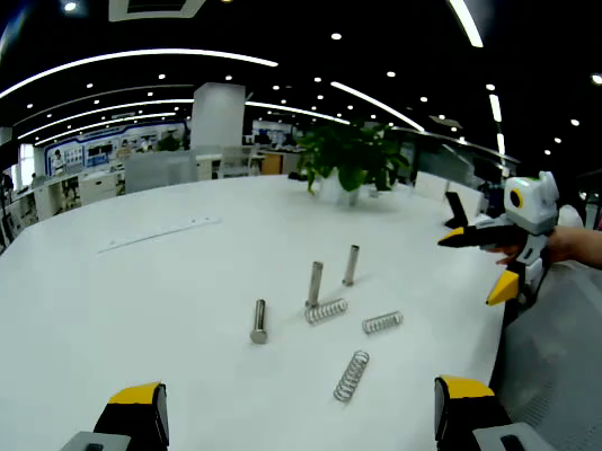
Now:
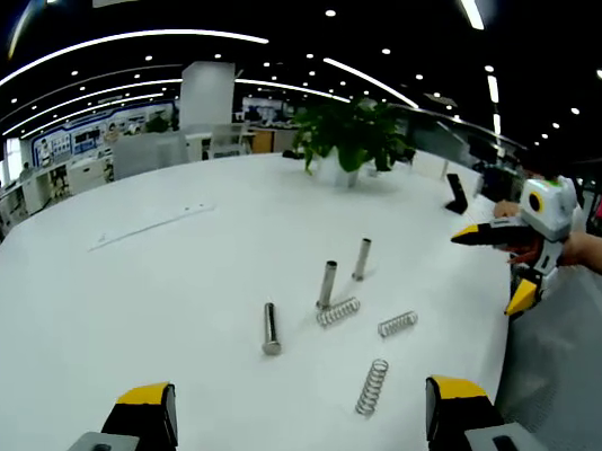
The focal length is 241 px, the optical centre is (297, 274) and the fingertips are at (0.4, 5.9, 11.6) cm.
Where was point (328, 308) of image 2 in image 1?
[316, 307]
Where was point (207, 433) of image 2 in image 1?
[197, 427]
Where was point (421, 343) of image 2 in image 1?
[405, 340]
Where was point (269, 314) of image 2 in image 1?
[259, 309]
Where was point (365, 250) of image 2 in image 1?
[354, 256]
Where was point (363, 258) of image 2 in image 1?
[352, 264]
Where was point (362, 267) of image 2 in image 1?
[352, 273]
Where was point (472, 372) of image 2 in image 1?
[459, 369]
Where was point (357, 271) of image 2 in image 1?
[347, 277]
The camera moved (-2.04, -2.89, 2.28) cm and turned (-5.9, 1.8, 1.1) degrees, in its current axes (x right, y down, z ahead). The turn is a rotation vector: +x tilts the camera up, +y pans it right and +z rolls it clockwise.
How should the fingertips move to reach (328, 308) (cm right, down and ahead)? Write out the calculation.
In image 1: (316, 307)
Lens distortion: small
Corrected for the turn = (316, 307) rotated by (5.9, -1.8, -1.1) degrees = (309, 282)
Parallax in y = 282 - 308 = -26 px
Pixels from centre = 282 - 274 = 8 px
Depth = (focal length · move down - pixels from centre · move ahead) / parallax = (241 · (-2.89) - 8 · 2.28) / (-26) = (-696.49 - 18.24) / (-26) = -714.73 / (-26) = 27.5 cm
Right of the camera = (x - centre x) · depth / focal length = (328 - 297) · 27.5 / 241 = 3.5 cm
Down from the camera = (y - centre y) · depth / focal length = (308 - 274) · 27.5 / 241 = 3.9 cm
From the fingertips = (right, down, depth) - fingertips = (3.5, 3.9, 27.5) - (0.4, 5.9, 11.6) = (3.1, -2.0, 15.9) cm
Would closing now pinch that exact spot? no
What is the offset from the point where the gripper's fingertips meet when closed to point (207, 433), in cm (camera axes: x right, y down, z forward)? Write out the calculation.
In image 1: (197, 427)
Lens distortion: too large to triangulate
Depth ≈ 14.4 cm
Right of the camera ≈ -6.8 cm
Down from the camera ≈ 12.1 cm
From the fingertips = (right, down, depth) - fingertips = (-6.8, 12.1, 14.4) - (0.4, 5.9, 11.6) = (-7.2, 6.2, 2.8) cm
Would closing now pinch that exact spot? no
